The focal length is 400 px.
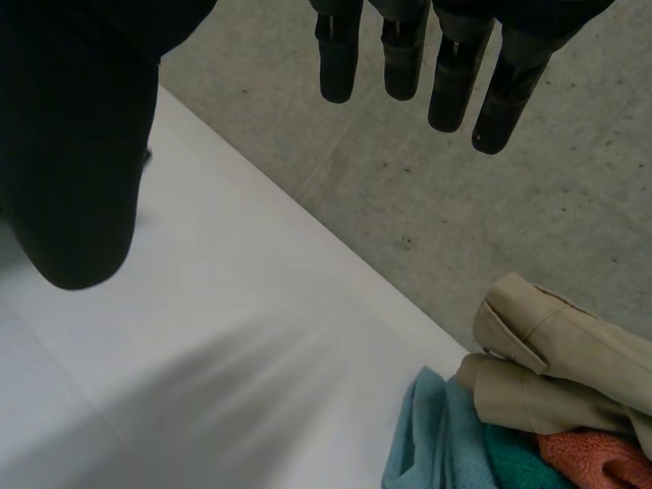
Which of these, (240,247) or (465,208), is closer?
(240,247)

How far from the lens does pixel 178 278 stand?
330mm

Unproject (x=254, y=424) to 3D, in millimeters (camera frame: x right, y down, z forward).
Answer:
(-44, 117, 256)

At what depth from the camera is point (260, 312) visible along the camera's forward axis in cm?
36.4

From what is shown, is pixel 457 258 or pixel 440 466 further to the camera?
pixel 457 258

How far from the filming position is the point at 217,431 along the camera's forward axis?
23.5 centimetres

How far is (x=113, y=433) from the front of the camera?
0.198m

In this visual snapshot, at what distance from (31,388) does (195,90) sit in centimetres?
73.5

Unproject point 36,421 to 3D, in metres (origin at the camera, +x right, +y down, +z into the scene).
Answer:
(-0.131, 0.083, 0.182)

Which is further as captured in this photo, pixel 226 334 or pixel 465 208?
pixel 465 208

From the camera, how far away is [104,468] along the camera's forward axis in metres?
0.183

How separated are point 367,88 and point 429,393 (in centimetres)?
50.3

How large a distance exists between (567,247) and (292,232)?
0.411 metres

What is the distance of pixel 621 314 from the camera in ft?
1.896

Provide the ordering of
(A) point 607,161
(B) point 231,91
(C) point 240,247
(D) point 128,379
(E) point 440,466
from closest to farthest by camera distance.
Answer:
(D) point 128,379, (E) point 440,466, (C) point 240,247, (A) point 607,161, (B) point 231,91

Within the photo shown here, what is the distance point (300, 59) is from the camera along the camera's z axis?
722 mm

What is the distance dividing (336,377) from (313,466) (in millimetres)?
103

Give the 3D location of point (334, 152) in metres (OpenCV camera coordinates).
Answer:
(0.022, -0.158, 0.715)

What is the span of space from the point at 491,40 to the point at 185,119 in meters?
0.531

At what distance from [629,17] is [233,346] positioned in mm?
663

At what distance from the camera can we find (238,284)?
0.379m

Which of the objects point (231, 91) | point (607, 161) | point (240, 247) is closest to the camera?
point (240, 247)

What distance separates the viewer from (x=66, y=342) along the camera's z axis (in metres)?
0.222
